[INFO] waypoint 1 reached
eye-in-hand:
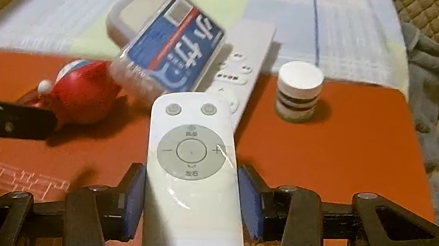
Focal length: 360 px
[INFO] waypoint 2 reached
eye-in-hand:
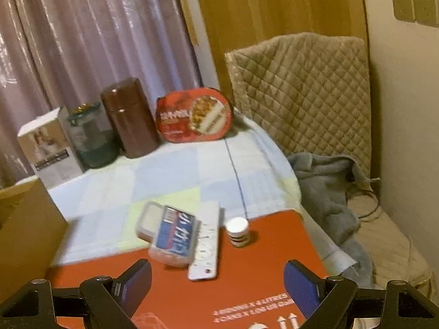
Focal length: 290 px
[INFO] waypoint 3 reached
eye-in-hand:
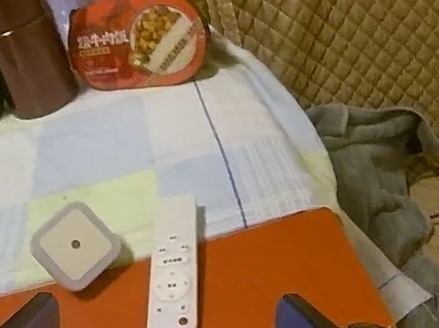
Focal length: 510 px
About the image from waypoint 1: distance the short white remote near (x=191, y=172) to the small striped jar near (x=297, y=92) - 12.1 centimeters.
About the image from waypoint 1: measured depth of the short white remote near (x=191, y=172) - 13.9 centimeters.
